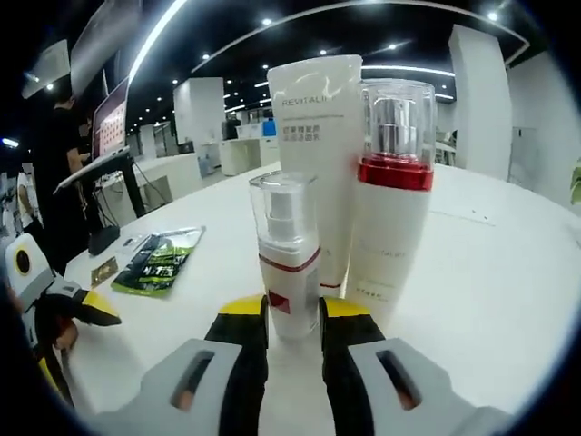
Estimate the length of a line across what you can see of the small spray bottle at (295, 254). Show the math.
Physical span ~ 3.0 cm
Endpoints: (260, 257), (319, 253)
Span in the image = sqrt((319 - 260)**2 + (257 - 253)**2) = 59 px
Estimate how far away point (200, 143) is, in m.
3.978
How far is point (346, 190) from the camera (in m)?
0.104
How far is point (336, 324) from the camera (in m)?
0.076
